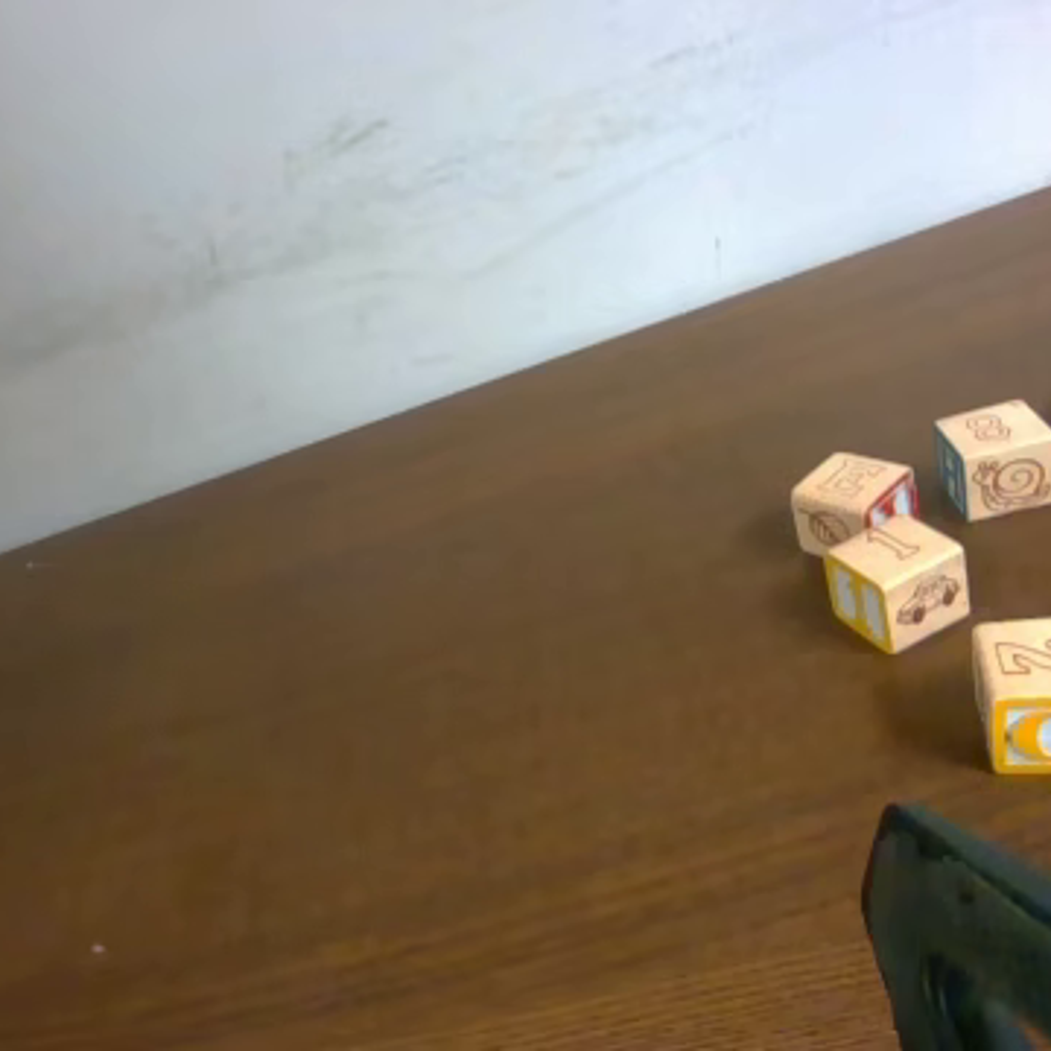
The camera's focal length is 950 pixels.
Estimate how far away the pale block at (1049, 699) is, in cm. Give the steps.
Real span: about 4.1 cm
Edges: (1049, 620), (1049, 772)
Span in pixels = 772 - 620 = 152 px
Depth = focal length * real span / span in pixels = 950 * 4.1 / 152 = 25.6 cm
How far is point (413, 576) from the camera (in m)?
0.46
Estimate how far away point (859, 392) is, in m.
0.45
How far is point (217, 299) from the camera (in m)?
0.60
